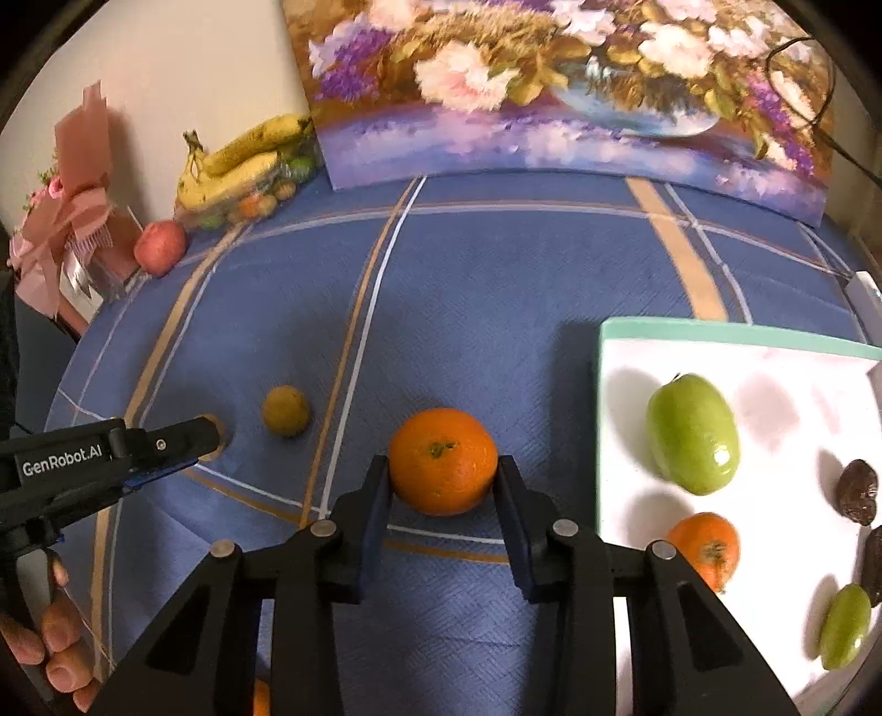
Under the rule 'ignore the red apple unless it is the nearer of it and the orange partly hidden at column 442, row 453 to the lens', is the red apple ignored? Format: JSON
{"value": "yes"}
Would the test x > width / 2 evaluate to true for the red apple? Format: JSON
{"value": "no"}
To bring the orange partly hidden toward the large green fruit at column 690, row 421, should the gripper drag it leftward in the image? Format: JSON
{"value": "no"}
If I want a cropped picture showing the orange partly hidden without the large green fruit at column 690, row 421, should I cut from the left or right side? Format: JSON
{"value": "right"}
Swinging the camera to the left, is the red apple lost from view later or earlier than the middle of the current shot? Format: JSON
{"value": "later"}
